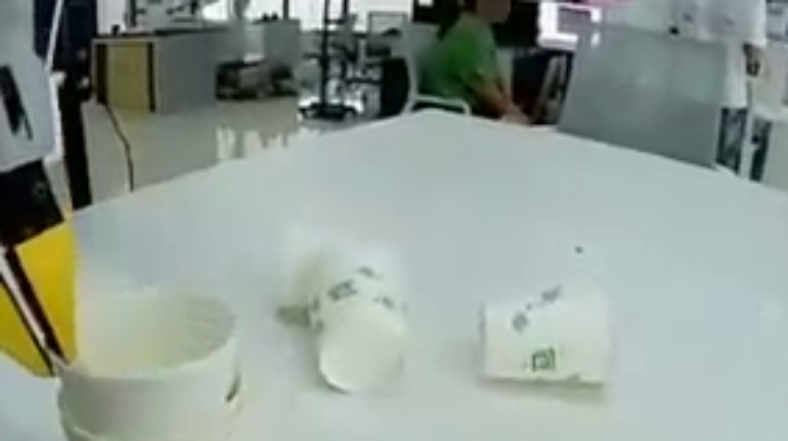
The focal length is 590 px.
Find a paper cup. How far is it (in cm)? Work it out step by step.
Location: (550, 336)
Edge pixels: (546, 292), (546, 381)
Size in the image = 381 − 292 = 89 px
True size ≈ 5.6 cm
Distance from the camera = focal length × true size / size in the image = 590 × 5.6 / 89 = 37.1 cm
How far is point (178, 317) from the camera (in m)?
0.218
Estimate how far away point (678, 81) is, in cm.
137.7
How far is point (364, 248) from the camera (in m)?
0.413
